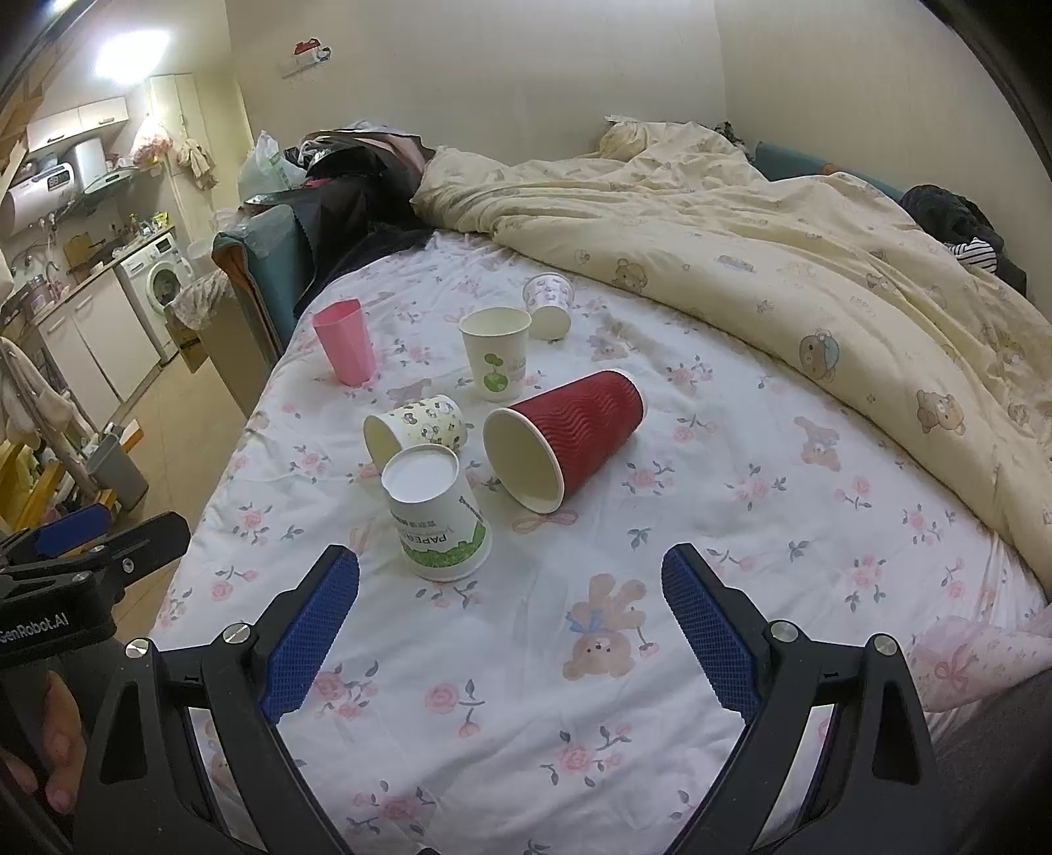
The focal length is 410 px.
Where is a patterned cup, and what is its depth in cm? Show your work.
Pixel: (432, 419)
Endpoints: (367, 446), (463, 418)
Size in the image = √((463 − 367)² + (446 − 418)²) = 100 px
Physical size ≈ 8.7 cm
Distance = focal length × physical size ÷ size in the image = 410 × 8.7 ÷ 100 = 35.7 cm
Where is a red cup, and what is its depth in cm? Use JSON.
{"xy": [546, 443], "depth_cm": 26.2}
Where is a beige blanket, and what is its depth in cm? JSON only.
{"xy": [816, 271], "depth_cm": 42.3}
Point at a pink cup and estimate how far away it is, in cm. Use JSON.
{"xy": [341, 331], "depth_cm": 42.2}
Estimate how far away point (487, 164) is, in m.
1.05
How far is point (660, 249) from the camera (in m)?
0.48
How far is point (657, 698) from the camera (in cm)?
18.9
